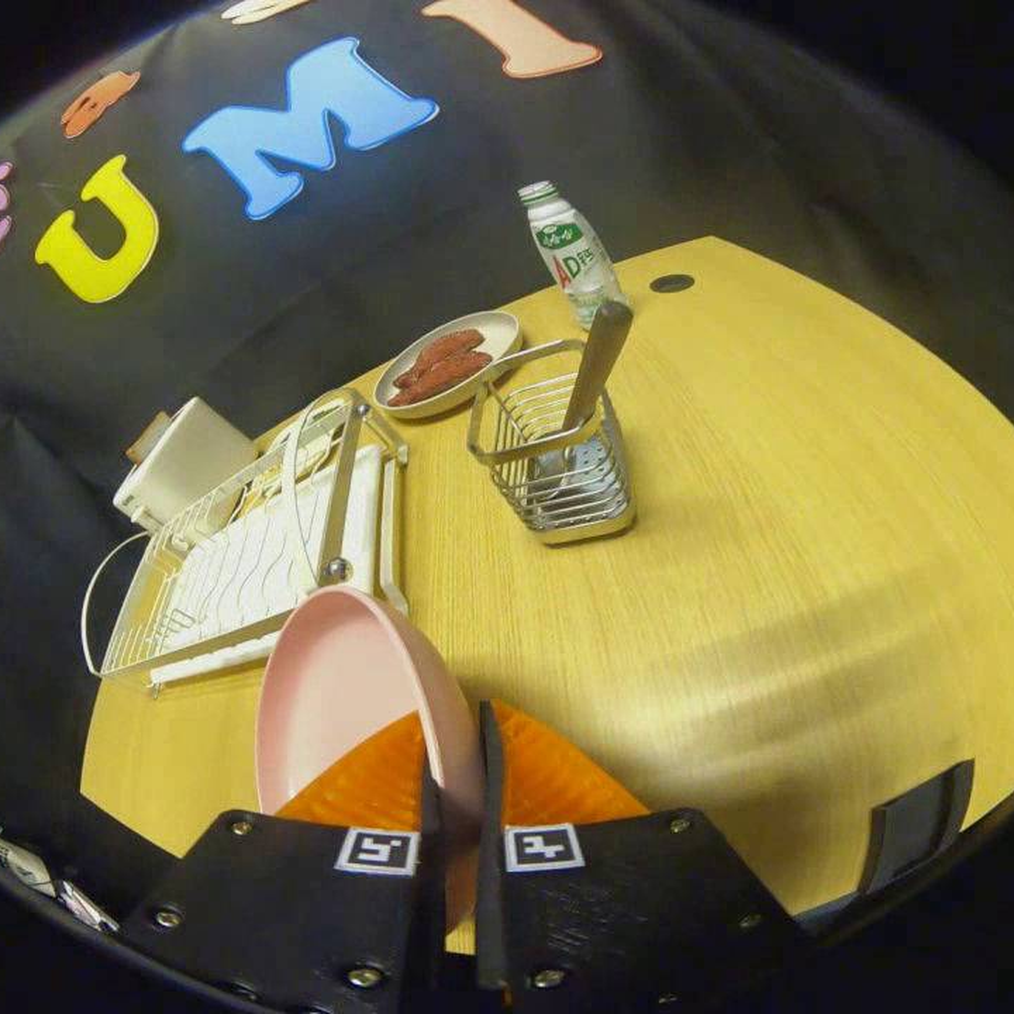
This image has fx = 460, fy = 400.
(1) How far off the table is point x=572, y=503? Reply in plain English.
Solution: It's 0.022 m up.
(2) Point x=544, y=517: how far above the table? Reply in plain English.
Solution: It's 0.024 m up.
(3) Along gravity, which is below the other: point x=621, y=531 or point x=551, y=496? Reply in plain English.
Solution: It's point x=621, y=531.
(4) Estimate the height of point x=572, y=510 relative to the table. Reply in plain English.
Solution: Its height is 0.021 m.
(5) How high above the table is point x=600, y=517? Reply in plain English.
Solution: It's 0.015 m up.
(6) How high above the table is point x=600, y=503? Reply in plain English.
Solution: It's 0.023 m up.
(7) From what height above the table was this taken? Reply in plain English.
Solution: It's 0.214 m up.
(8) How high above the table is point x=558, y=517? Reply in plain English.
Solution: Its height is 0.020 m.
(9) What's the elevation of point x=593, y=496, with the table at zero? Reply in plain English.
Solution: It's 0.022 m up.
